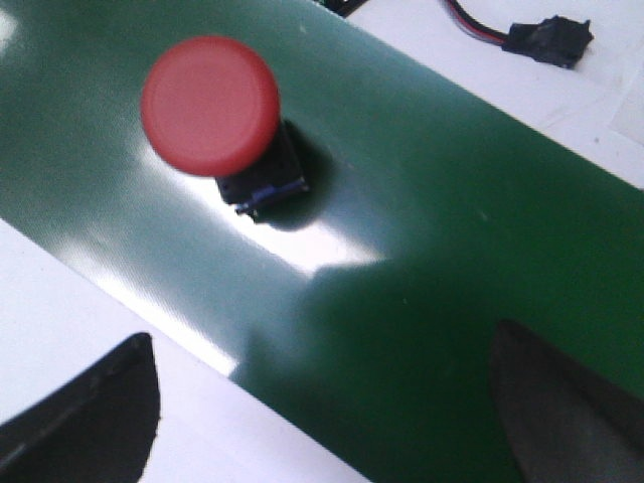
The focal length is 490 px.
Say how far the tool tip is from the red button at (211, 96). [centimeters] Approx. 7.7cm.
